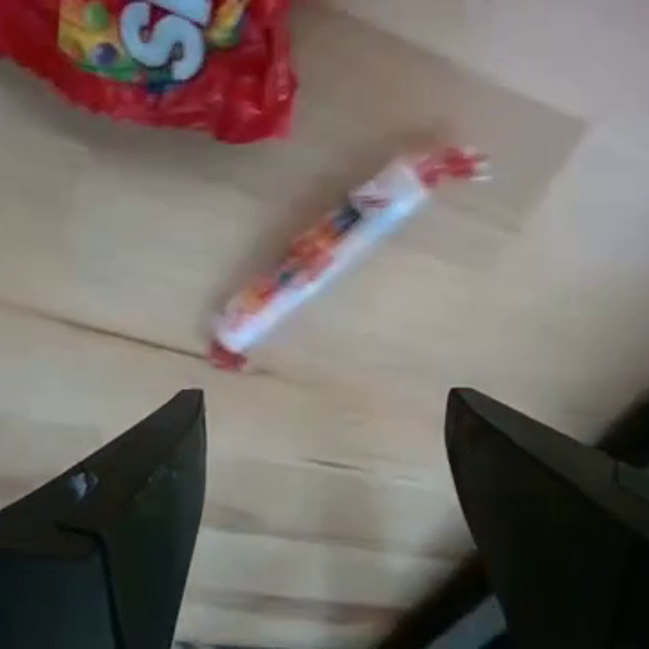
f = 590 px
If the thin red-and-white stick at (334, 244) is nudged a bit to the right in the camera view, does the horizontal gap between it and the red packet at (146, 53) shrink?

No.

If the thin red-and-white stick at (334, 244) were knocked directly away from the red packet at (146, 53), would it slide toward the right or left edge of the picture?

Right.

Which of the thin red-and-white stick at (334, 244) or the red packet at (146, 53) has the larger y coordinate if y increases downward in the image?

The thin red-and-white stick.

